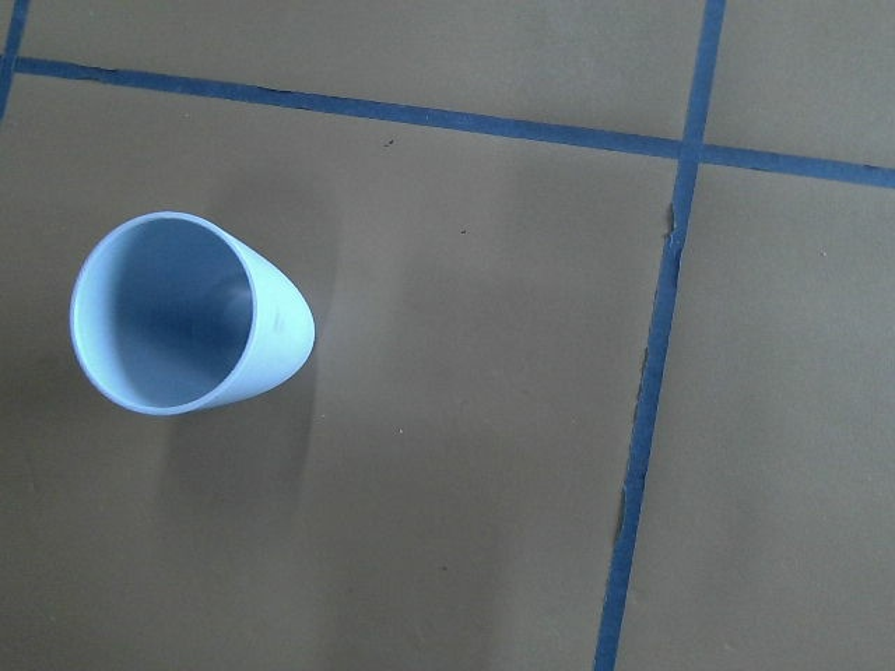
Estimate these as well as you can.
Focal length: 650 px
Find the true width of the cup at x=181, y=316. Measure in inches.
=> My estimate is 3.8 in.
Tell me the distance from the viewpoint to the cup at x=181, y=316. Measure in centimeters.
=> The cup at x=181, y=316 sits about 32.9 cm away.
